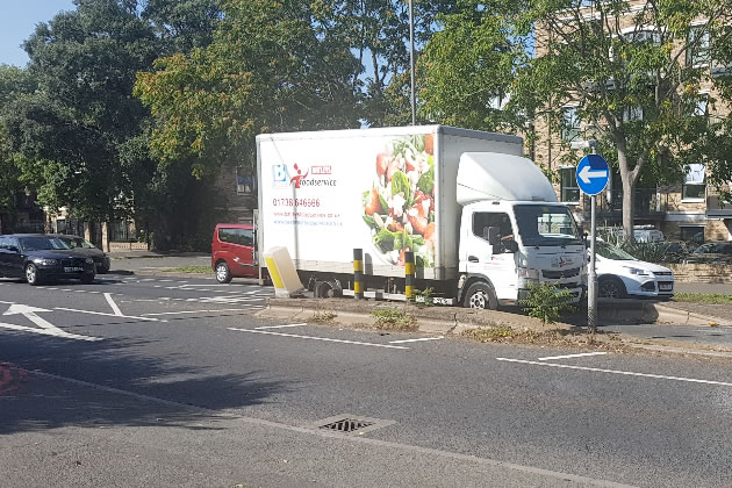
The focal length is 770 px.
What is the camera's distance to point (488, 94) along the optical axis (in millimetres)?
23734

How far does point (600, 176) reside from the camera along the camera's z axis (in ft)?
39.8

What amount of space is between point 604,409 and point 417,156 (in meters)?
7.52

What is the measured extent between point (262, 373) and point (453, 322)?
13.3 feet

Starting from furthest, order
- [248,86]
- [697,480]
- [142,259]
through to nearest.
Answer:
[142,259] → [248,86] → [697,480]

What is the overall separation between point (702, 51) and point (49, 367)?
20.4 meters

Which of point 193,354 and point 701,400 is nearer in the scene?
point 701,400

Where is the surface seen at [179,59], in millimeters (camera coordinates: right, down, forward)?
(-7982, -7883, 32906)

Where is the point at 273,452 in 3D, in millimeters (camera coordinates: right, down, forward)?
(-751, 1696, 6250)

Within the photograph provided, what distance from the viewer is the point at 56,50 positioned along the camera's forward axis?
44094 mm

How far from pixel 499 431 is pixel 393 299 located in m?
8.03

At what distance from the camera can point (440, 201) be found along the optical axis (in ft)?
45.9

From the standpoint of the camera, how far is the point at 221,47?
3150 centimetres

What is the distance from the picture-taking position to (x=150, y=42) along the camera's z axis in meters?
46.0

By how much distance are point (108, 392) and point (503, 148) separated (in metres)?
9.37

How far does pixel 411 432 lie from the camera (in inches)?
269

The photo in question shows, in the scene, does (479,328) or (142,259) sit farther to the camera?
(142,259)

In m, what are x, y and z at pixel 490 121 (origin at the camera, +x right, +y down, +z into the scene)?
(3.85, -3.78, 23.69)

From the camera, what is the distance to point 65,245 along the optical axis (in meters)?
26.1

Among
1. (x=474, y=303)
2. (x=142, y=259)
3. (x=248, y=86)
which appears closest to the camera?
(x=474, y=303)

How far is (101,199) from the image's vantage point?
4775 cm

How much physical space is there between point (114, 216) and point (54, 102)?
7.85 meters
